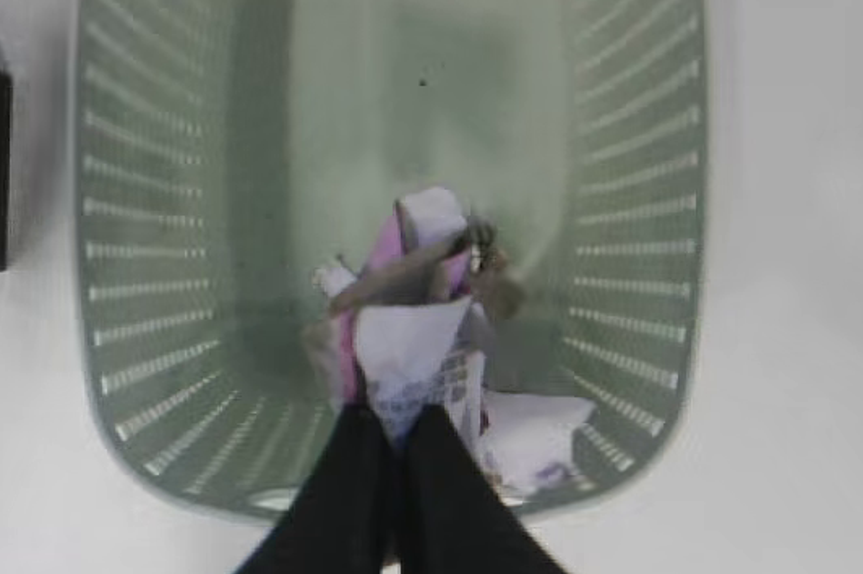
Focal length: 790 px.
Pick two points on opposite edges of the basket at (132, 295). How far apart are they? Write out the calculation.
Actual size: about 15.6 cm
Opposite edges: (75, 213), (706, 213)
Size in pixels = 706 - 75 = 631 px
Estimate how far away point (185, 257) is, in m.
0.262
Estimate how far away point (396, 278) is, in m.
0.114
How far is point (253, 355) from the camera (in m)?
0.281
